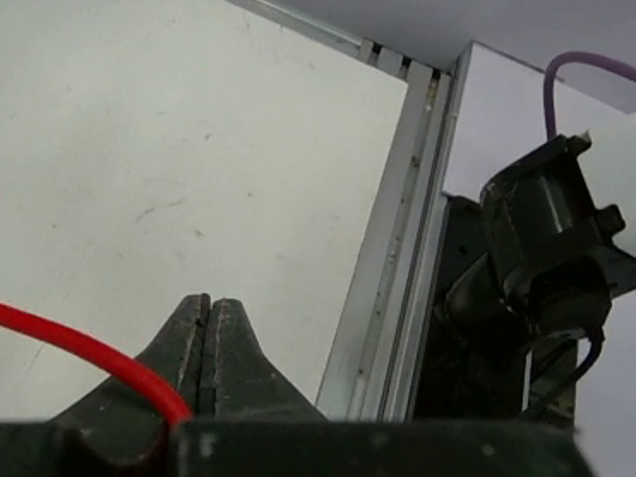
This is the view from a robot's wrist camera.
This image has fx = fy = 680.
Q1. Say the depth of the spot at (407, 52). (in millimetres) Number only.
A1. 645

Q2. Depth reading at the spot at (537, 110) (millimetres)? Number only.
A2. 618

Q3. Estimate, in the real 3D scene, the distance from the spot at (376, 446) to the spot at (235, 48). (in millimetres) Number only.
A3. 531

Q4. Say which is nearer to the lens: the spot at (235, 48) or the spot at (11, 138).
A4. spot at (11, 138)

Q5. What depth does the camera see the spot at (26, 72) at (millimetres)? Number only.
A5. 450

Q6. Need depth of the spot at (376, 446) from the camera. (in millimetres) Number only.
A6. 34

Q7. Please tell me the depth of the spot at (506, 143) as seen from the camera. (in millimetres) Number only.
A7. 579

